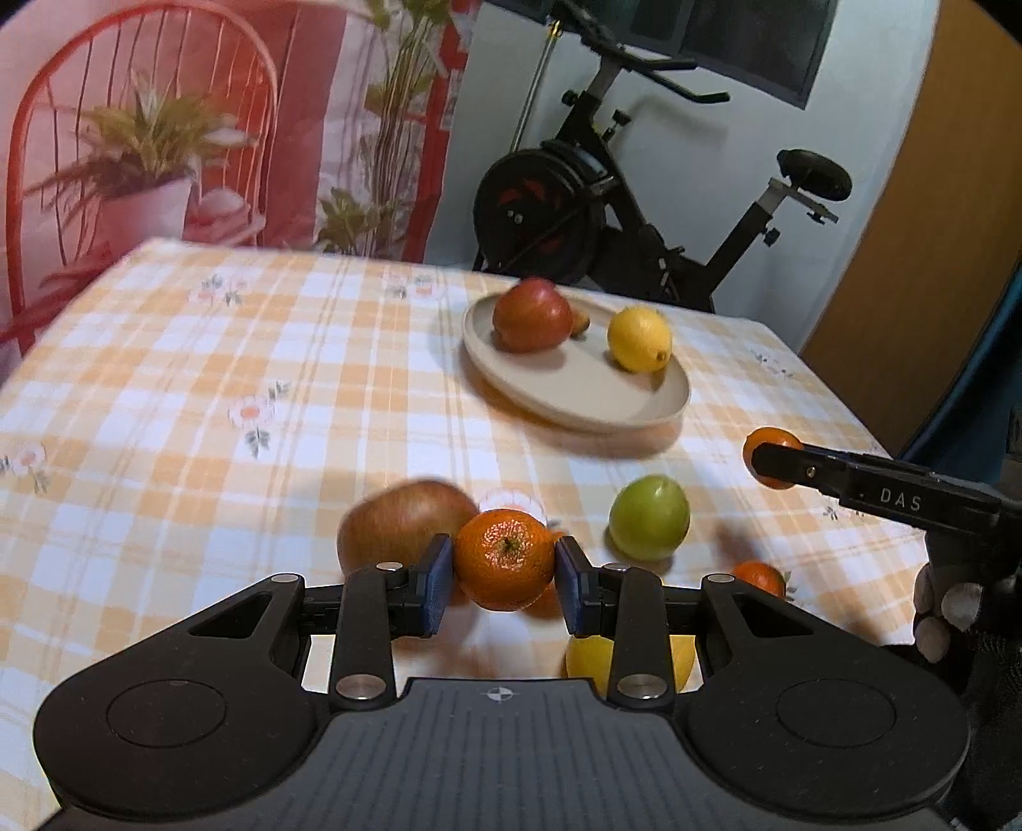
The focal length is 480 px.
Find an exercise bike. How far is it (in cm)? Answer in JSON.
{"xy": [541, 206], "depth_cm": 133.6}
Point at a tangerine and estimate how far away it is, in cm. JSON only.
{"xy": [502, 549], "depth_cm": 14.3}
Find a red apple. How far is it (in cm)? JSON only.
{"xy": [534, 312], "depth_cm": 36.4}
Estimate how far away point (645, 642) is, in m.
0.072
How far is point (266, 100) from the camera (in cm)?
49.8
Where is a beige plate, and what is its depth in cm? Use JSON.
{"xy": [573, 385], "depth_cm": 38.0}
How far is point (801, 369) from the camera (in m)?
0.562
